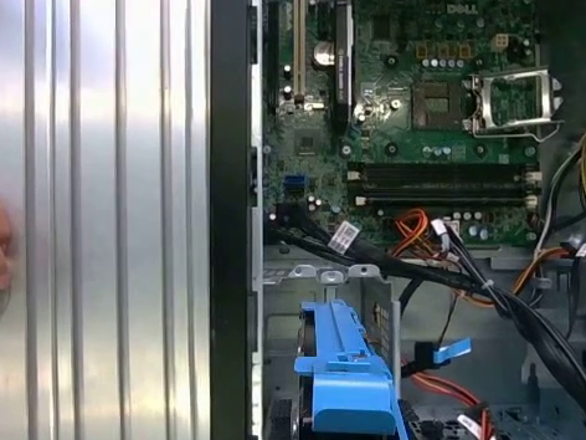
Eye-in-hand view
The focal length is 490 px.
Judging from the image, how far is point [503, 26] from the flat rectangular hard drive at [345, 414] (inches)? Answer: Around 16 inches.
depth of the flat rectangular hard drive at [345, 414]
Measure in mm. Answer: Looks like 106 millimeters.
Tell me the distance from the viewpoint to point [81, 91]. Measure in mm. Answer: 437 millimeters, roughly.
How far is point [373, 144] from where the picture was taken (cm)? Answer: 42 centimeters, roughly.
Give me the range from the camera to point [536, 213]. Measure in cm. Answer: Approximately 41 centimeters.
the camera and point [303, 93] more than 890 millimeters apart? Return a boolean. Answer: False
